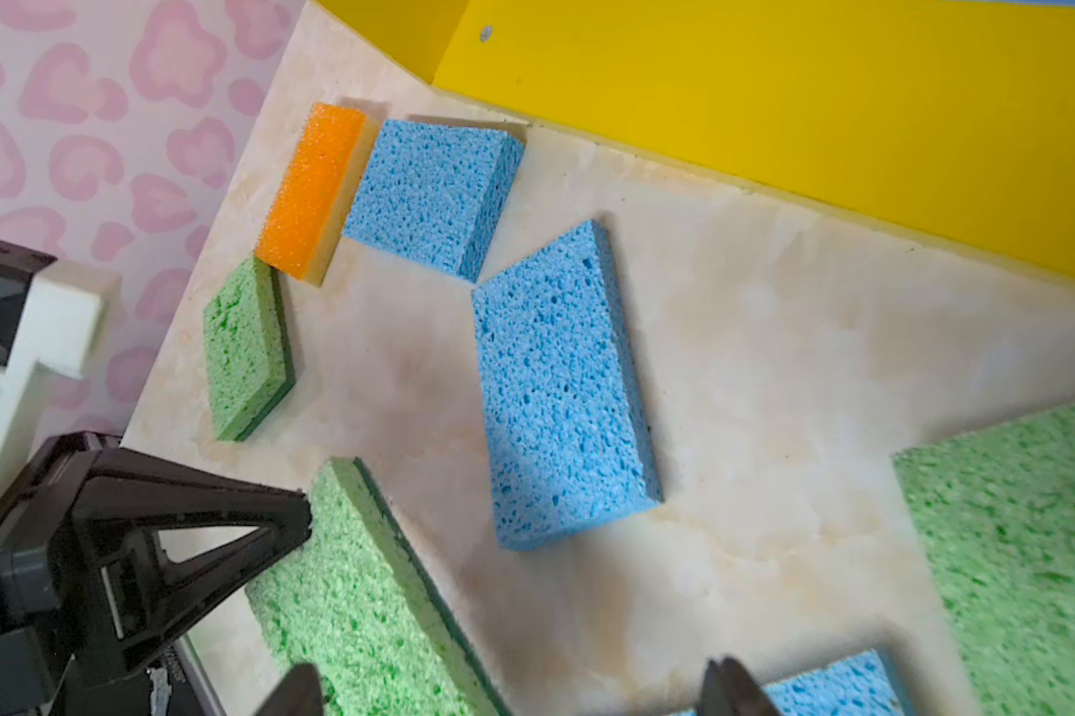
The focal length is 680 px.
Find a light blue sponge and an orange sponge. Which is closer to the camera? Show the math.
Light blue sponge: pixel (436, 183), depth ≈ 38.3 cm
Orange sponge: pixel (327, 166), depth ≈ 46.5 cm
Comparison: 38.3 < 46.5
Closer: light blue sponge
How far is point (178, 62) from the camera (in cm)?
64.2
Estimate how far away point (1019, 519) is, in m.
0.175
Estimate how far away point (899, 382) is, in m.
0.219
